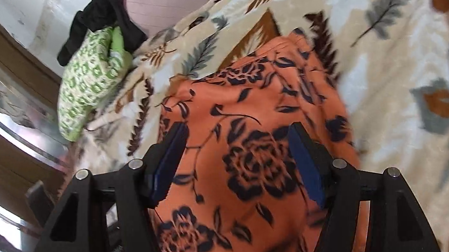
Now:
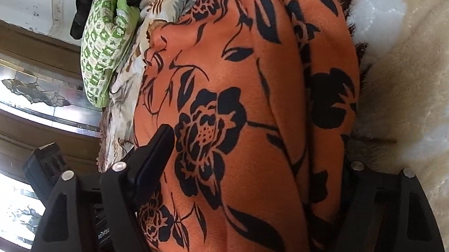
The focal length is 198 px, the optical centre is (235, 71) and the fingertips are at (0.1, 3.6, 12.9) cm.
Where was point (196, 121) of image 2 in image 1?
[250, 150]
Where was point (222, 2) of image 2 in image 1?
[267, 76]
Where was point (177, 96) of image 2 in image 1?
[227, 135]
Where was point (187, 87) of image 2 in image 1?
[239, 129]
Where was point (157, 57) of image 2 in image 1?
[182, 105]
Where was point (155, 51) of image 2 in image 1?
[179, 100]
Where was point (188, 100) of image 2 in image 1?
[239, 137]
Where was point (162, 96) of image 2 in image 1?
[205, 135]
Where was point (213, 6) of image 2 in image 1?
[253, 77]
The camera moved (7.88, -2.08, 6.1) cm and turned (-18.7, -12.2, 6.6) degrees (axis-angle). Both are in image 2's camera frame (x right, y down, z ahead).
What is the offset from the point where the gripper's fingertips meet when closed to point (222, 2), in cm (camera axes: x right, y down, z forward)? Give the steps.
Same point in image 1: (267, 76)
Lens distortion: small
Without the rotation = (267, 76) rotated by (18.7, 12.2, -6.6) degrees = (312, 1)
Shift in x = 312 - 222 = 90 px
Pixels from centre = 312 - 235 = 77 px
Depth = (focal length * move right - pixels from centre * move ahead) / shift = (198 * 7.88 - 77 * 6.1) / 90 = (1560.24 - 469.7) / 90 = 1090.54 / 90 = 12.1 cm
Right of the camera ≈ -0.8 cm
Down from the camera ≈ -4.5 cm
Offset = (right, down, depth) - fingertips = (-0.8, -4.5, 12.1) - (0.1, 3.6, 12.9) = (-0.9, -8.1, -0.8) cm
Between the fingers? no
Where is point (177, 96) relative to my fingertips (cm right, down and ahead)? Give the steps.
Same point in image 1: (227, 135)
Lens distortion: small
Without the rotation = (227, 135) rotated by (18.7, 12.2, -6.6) degrees = (273, 67)
Shift in x = 273 - 177 = 96 px
Pixels from centre = 273 - 235 = 38 px
Depth = (focal length * move right - pixels from centre * move ahead) / shift = (198 * 7.88 - 38 * 6.1) / 96 = (1560.24 - 231.8) / 96 = 1328.44 / 96 = 13.8 cm
Right of the camera = (x - centre x) * depth / focal length = (177 - 235) * 13.8 / 198 = -4.0 cm
Down from the camera = (y - centre y) * depth / focal length = (96 - 71) * 13.8 / 198 = 1.7 cm
Offset = (right, down, depth) - fingertips = (-4.0, 1.7, 13.8) - (0.1, 3.6, 12.9) = (-4.1, -1.9, 0.9) cm
Between the fingers? maybe
